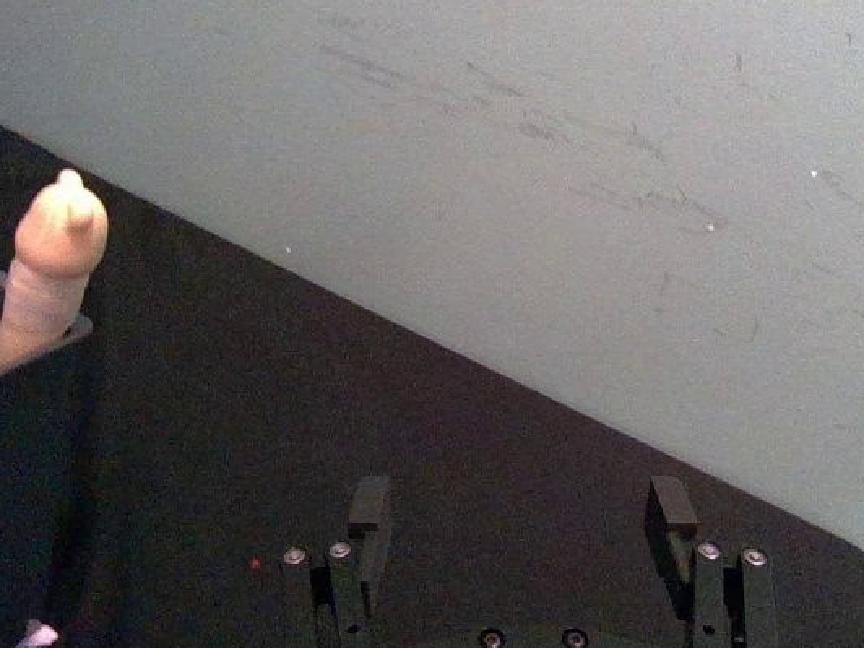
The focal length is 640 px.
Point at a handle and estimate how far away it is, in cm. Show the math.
Position in the image: (54, 272)
Edges: (35, 357), (75, 171)
Apparent size = sqrt((75 - 35)**2 + (357 - 171)**2) = 190 px
Actual size ~ 4.6 cm
Depth = focal length * actual size / apparent size = 640 * 4.6 / 190 = 15.5 cm
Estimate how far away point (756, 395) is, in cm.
41.1
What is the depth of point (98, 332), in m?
0.346
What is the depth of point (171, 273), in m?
0.412
